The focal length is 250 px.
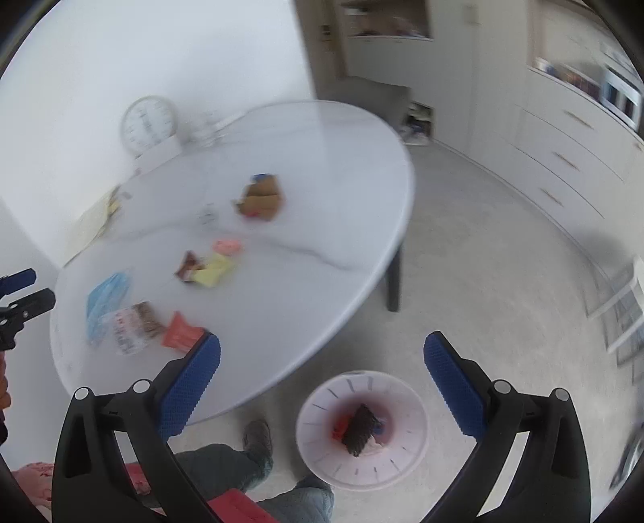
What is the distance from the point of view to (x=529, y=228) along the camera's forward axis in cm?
116.6

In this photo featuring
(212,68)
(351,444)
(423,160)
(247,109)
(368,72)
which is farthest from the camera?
(368,72)

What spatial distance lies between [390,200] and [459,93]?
1.711 m

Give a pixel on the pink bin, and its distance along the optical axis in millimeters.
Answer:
(362, 429), 513 millimeters

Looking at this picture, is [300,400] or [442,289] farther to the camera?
[442,289]

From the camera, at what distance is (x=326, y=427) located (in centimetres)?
49.5

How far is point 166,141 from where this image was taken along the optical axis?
71.5cm

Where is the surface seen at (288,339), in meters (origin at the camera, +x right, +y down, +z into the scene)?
(-0.039, 0.088, 0.287)

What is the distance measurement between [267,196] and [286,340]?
25.4 cm

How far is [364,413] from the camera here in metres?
0.539

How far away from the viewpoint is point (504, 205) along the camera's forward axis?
1.311 metres

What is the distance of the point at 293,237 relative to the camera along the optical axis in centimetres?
38.5

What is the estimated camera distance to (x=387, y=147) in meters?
0.510

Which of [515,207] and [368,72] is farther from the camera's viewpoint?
[368,72]

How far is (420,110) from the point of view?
181.2cm

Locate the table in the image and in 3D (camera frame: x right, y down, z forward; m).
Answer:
(342, 181), at (0.040, -0.159, 0.452)

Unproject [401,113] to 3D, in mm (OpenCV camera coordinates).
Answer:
(220, -422, 572)

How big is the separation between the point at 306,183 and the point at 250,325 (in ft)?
0.966

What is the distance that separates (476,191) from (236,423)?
194.6 cm
